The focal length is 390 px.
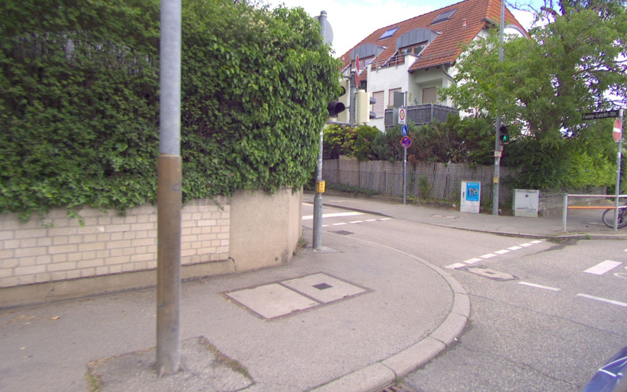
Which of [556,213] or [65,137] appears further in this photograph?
[556,213]

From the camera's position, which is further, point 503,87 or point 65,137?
point 503,87

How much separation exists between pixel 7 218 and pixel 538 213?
45.9 feet

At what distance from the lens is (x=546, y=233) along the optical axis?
1032cm

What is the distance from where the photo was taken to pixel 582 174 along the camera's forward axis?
51.3ft

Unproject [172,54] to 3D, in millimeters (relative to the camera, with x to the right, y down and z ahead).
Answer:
(-943, -909, 2542)

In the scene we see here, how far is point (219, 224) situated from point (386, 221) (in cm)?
730

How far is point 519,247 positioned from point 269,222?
5.68 m

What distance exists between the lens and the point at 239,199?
500 centimetres

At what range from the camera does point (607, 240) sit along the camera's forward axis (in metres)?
9.63

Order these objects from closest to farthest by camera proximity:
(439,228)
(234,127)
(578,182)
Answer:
(234,127) < (439,228) < (578,182)

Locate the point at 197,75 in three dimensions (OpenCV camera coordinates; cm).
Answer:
(-130, -129, 426)

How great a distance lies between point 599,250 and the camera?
831 cm

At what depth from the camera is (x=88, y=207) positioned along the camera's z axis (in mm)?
3824

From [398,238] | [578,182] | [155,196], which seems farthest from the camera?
[578,182]

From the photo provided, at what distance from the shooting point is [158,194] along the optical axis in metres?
4.20

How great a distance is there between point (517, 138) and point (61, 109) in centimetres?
1449

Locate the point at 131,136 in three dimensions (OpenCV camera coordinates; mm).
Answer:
(-1876, -588, 3947)

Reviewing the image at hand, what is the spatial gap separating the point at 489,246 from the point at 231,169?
6.00 metres

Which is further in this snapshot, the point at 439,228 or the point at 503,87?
the point at 503,87

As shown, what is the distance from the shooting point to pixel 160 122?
420 centimetres

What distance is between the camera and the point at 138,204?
4136 millimetres

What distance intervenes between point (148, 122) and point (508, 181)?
12.7 m
